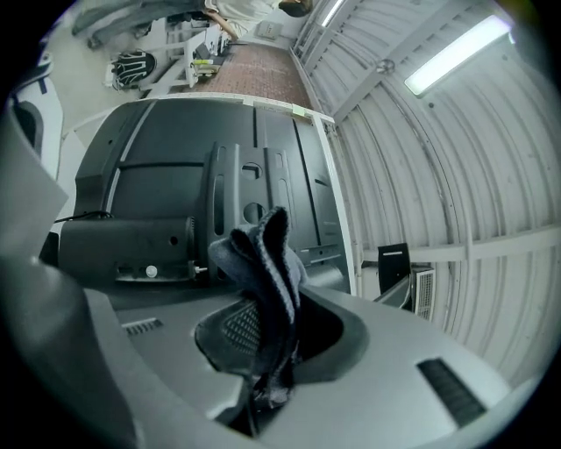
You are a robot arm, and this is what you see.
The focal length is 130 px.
The spot at pixel (x=210, y=141) is how far from the camera?
0.25 meters
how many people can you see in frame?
There's one person, partly visible at the top.
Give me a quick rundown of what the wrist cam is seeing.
It's a fisheye view inside a workshop-like space with ribbed white metal walls or roofing and a bright strip light. A dark folded cloth sits in front of the camera, with a large dark panel structure behind it. Part of a person and some cluttered shelving or tables show at the top edge.
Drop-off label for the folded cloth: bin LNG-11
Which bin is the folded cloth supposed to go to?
Bin LNG-11
I'd like to know the distance between the cloth at (x=262, y=262) and the spot at pixel (x=294, y=161).
0.33 meters
Okay, the cloth at (x=262, y=262) versus the spot at pixel (x=294, y=161): which one's closer to the camera?
the cloth at (x=262, y=262)
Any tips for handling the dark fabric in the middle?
It's soft and folded, so pinch it firmly through the layers and keep loose ends from snagging.
